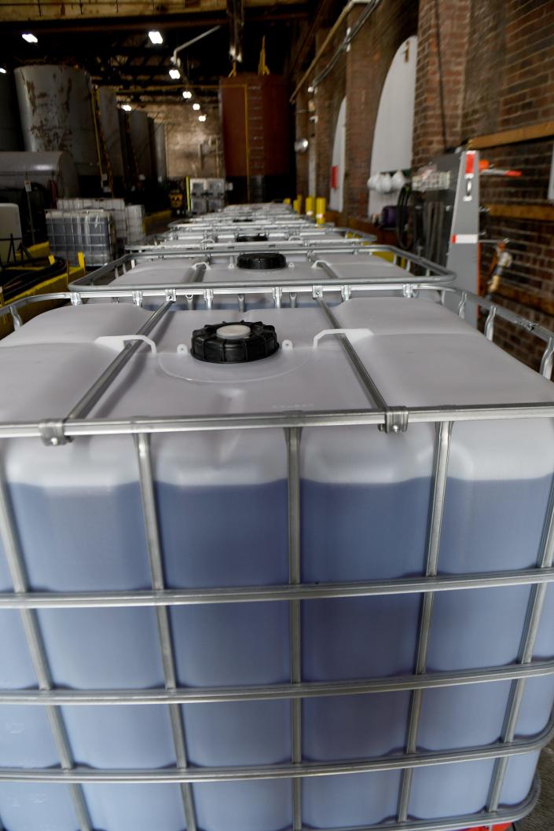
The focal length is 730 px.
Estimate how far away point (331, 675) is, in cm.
133.8
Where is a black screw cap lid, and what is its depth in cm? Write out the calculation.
Location: (233, 342)
Opposite edges: (192, 345), (276, 340)
Size in pixels = sqrt((276 - 192)^2 + (345 - 340)^2) = 84 px
Real size ≈ 17.0 cm
Depth = focal length * real size / size in pixels = 730 * 17.0 / 84 = 147.7 cm
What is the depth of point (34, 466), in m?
1.253
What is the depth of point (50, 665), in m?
1.325
